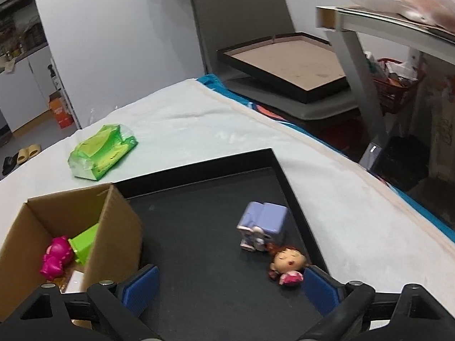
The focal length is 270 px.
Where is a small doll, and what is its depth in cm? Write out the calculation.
Pixel: (287, 264)
Opposite edges: (284, 285), (289, 245)
Size in pixels = sqrt((289 - 284)**2 + (285 - 245)**2) = 40 px
Physical size ~ 4.0 cm
Depth = focal length * physical size / size in pixels = 270 * 4.0 / 40 = 27.0 cm
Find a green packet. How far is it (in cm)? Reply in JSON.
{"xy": [94, 155], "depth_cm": 46.1}
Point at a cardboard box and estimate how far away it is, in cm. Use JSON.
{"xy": [60, 214], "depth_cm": 28.6}
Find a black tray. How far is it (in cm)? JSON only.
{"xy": [218, 293], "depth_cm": 26.9}
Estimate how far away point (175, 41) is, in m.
1.407
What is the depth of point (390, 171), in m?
0.632
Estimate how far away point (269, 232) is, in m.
0.266
